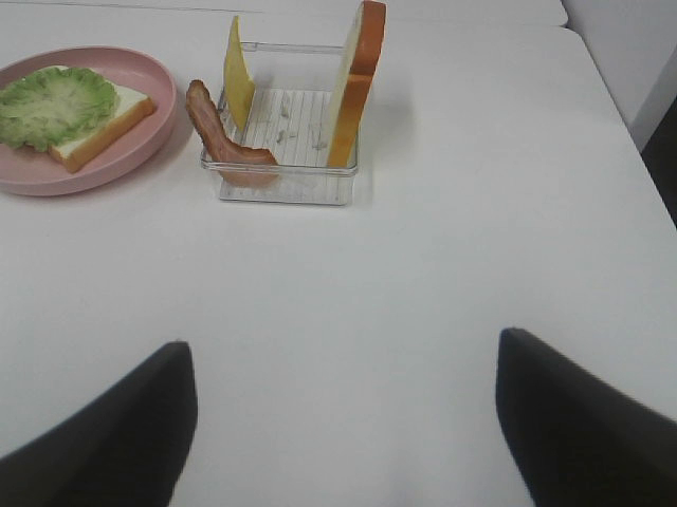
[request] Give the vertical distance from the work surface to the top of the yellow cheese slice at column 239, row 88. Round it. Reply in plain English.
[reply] It reaches 7 centimetres.
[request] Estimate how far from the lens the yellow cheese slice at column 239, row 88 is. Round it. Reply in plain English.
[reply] The yellow cheese slice at column 239, row 88 sits about 53 centimetres away.
